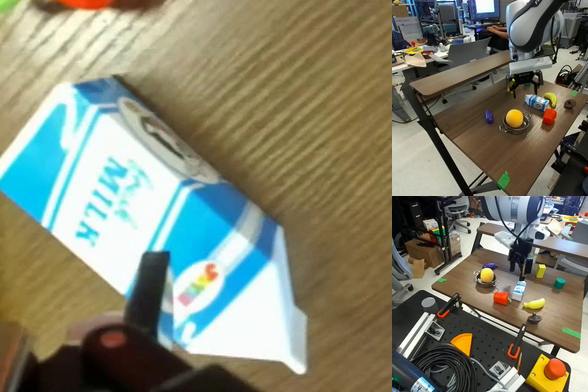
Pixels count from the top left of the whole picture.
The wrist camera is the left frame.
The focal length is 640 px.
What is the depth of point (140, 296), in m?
0.132
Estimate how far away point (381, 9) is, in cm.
19.9
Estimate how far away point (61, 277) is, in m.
0.242
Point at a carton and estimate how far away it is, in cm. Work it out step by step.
Location: (164, 224)
Opposite edges: (33, 114), (307, 360)
Span in pixels = sqrt((307 - 33)**2 + (360 - 114)**2) = 368 px
True span ~ 11.1 cm
Depth = focal length * true span / span in pixels = 640 * 11.1 / 368 = 19.3 cm
